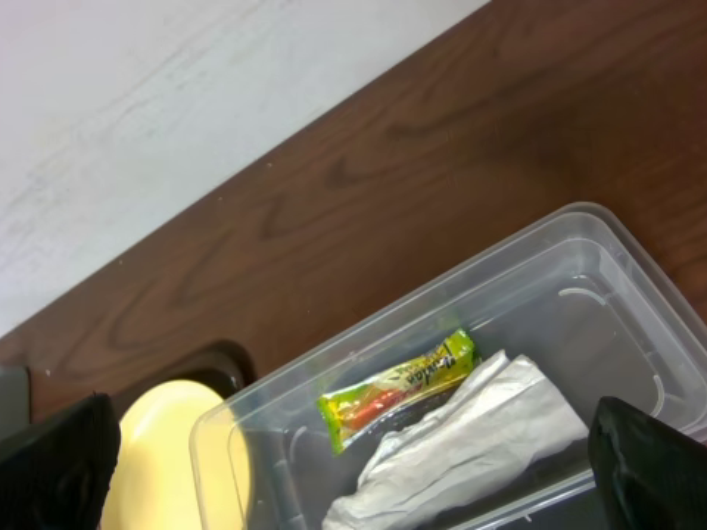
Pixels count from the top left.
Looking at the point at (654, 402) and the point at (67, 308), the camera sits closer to the point at (654, 402).
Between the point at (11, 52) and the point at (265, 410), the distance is 34 cm.
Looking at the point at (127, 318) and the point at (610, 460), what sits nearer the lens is the point at (610, 460).
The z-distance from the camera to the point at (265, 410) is 38 cm.
